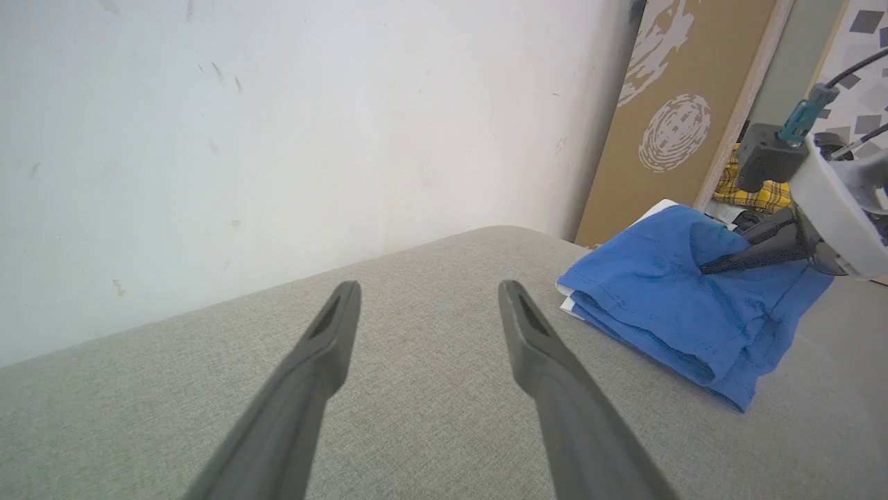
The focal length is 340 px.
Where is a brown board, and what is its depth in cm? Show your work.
Location: (680, 112)
Edge pixels: (619, 98), (724, 136)
Size in the image = √((724 − 619)² + (136 − 98)²) = 112 px
Real size ≈ 24.8 cm
Distance from the camera = focal length × real size / size in the image = 340 × 24.8 / 112 = 75.3 cm
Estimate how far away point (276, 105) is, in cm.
40.0
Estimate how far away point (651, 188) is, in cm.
83.4
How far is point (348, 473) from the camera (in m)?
0.171
